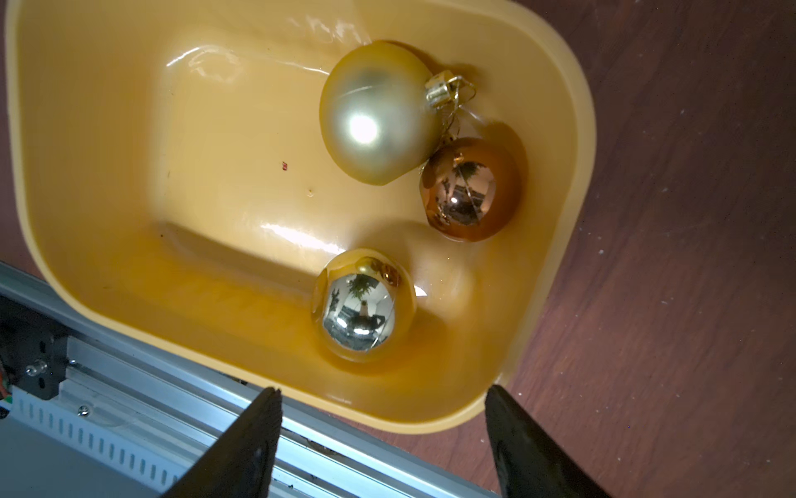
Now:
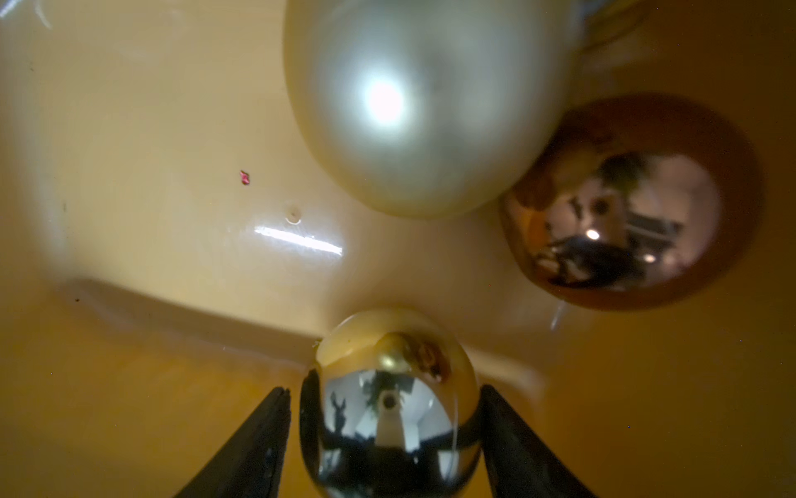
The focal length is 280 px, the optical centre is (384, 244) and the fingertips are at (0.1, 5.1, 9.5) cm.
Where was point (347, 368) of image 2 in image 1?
[341, 273]
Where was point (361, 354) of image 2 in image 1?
[349, 266]
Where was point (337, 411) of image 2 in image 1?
[333, 297]
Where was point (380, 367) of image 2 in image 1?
[359, 272]
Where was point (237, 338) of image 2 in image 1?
[263, 271]
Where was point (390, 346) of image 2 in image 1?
[364, 262]
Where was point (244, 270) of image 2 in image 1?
[275, 224]
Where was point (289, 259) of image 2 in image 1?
[305, 219]
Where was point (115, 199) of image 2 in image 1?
[202, 172]
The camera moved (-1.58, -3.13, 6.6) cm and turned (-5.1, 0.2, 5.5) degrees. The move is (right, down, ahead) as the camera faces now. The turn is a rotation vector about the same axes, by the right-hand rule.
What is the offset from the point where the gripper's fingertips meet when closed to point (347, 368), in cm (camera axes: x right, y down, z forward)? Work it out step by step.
In image 1: (341, 273)
Lens distortion: small
With the camera's turn undone = (341, 273) rotated by (5.1, -0.2, -5.5) degrees = (342, 252)
Disparity in y = 252 - 368 = -116 px
Pixels from centre = 252 - 244 = 8 px
Depth = (focal length * move down - pixels from centre * move ahead) / disparity = (280 * (-3.13) - 8 * 6.6) / (-116) = (-876.4 - 52.8) / (-116) = -929.2 / (-116) = 8.0 cm
Right of the camera ≈ -1.1 cm
Down from the camera ≈ 3.3 cm
Offset = (right, down, depth) - fingertips = (-1.1, 3.3, 8.0) - (0.1, 5.1, 9.5) = (-1.2, -1.8, -1.5) cm
Between the fingers? no
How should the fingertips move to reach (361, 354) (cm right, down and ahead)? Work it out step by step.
In image 1: (349, 266)
Lens distortion: small
With the camera's turn undone = (349, 266) rotated by (5.1, -0.2, -5.5) degrees = (349, 244)
Disparity in y = 244 - 354 = -110 px
Pixels from centre = 244 - 244 = 0 px
Depth = (focal length * move down - pixels from centre * move ahead) / disparity = (280 * (-3.13) - 0 * 6.6) / (-110) = (-876.4 - 0) / (-110) = -876.4 / (-110) = 8.0 cm
Right of the camera ≈ -0.7 cm
Down from the camera ≈ 2.9 cm
Offset = (right, down, depth) - fingertips = (-0.7, 2.9, 8.0) - (0.1, 5.1, 9.5) = (-0.8, -2.2, -1.5) cm
Between the fingers? no
